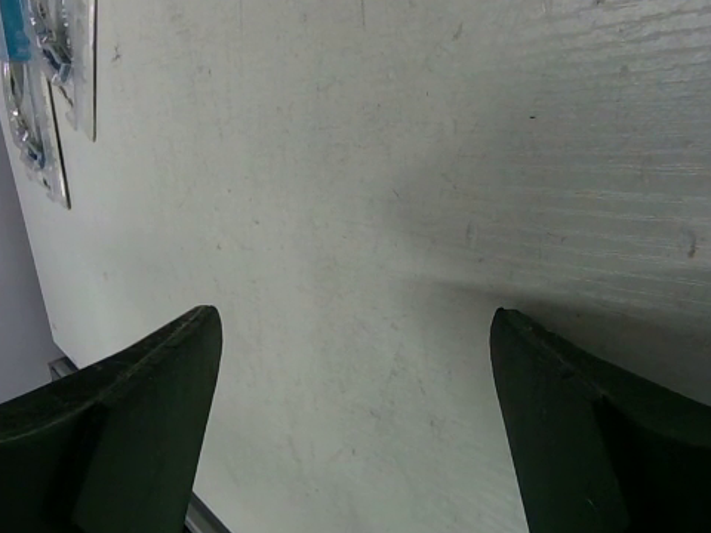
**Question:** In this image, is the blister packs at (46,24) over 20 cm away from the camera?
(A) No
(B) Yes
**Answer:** (B) Yes

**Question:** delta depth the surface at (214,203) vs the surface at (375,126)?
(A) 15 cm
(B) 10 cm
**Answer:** (B) 10 cm

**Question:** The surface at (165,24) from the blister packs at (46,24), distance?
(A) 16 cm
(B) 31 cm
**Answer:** (A) 16 cm

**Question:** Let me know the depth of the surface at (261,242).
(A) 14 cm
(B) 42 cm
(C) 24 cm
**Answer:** (C) 24 cm

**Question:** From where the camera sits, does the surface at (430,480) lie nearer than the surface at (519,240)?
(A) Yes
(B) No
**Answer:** (B) No

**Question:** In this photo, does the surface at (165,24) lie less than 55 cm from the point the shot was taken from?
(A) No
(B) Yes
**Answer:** (B) Yes

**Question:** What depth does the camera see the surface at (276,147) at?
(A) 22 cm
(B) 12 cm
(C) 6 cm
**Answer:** (A) 22 cm

